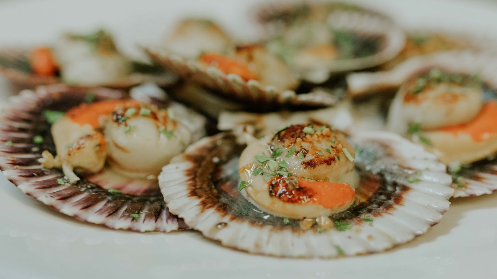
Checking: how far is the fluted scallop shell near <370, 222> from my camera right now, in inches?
about 8 in
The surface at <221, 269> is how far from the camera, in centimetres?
about 18 cm
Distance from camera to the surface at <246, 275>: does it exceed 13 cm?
yes
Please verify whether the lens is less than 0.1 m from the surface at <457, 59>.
no
